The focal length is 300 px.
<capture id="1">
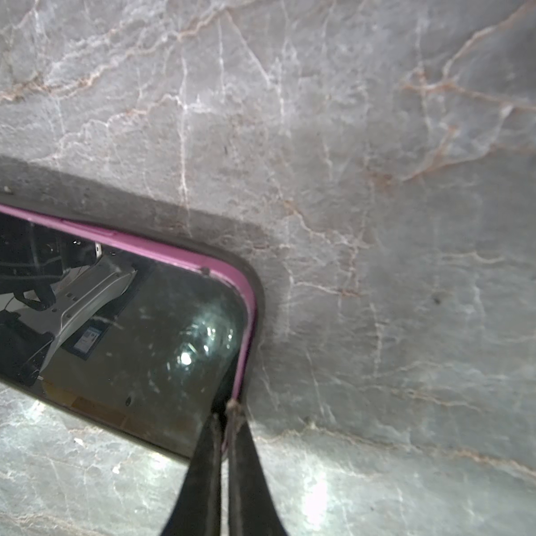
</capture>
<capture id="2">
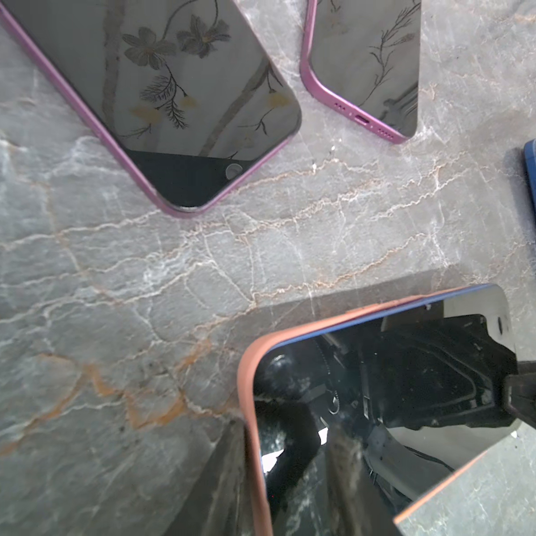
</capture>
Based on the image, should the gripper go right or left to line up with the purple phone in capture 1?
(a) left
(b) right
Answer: (a)
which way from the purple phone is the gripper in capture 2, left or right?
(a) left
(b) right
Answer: (a)
